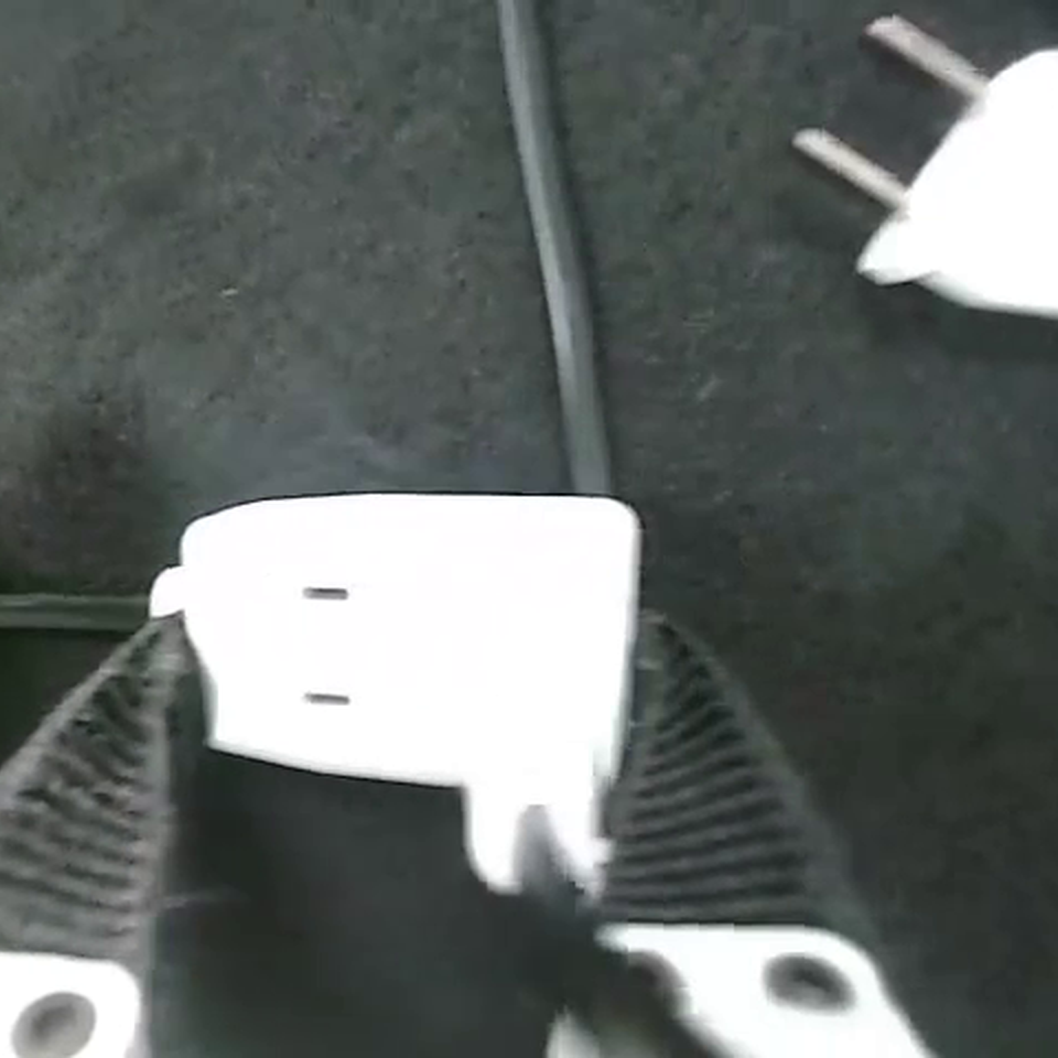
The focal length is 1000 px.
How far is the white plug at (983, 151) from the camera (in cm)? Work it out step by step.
Real size ≈ 2.5 cm
Opposite edges: (943, 296), (1006, 69)
Size in pixels = √((1006 − 943)² + (296 − 69)²) = 236 px
Depth = focal length × real size / size in pixels = 1000 × 2.5 / 236 = 10.6 cm
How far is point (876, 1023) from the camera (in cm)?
7.1
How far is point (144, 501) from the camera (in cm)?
13.3
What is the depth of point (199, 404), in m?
0.130
